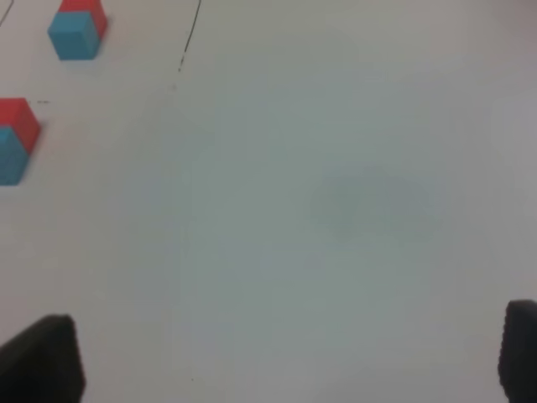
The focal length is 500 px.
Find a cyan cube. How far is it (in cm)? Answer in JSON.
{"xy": [73, 35], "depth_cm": 60.4}
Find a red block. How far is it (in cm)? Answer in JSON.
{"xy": [15, 112], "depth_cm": 50.8}
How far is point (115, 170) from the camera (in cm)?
51.9
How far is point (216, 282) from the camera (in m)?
0.428
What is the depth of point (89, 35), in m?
0.625
